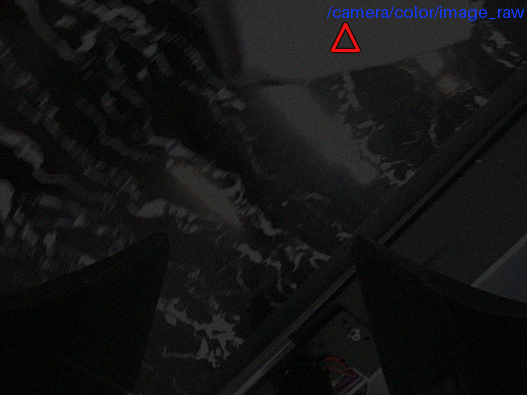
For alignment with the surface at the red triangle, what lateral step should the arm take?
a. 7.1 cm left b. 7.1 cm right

b

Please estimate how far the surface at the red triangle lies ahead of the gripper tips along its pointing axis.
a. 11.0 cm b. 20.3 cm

b

